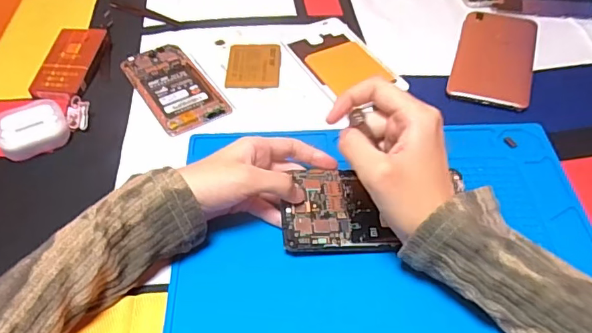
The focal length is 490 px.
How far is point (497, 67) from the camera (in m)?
0.505
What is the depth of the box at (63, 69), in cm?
54.3
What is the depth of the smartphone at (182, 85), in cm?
51.8
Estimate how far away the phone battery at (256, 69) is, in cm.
52.5
